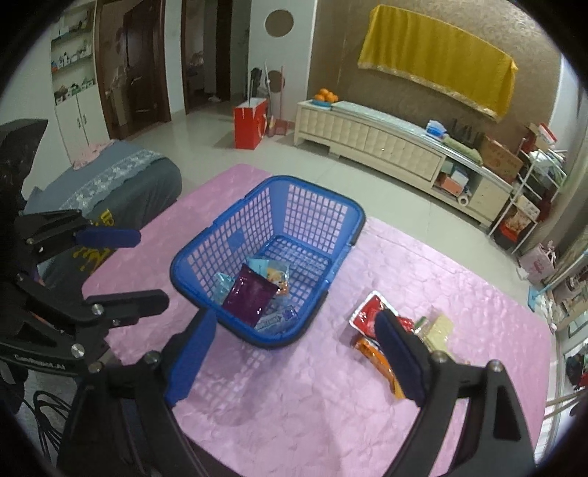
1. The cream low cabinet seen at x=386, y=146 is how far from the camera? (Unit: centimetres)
137.0 centimetres
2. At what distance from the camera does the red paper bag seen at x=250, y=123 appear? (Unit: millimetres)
1468 millimetres
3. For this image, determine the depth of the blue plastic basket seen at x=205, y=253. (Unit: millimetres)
300 millimetres
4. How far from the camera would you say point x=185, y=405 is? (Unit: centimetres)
23.7 centimetres
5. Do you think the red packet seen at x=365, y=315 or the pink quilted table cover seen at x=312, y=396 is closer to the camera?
The pink quilted table cover
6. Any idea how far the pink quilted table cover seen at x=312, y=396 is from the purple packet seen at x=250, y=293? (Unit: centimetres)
17.4 centimetres
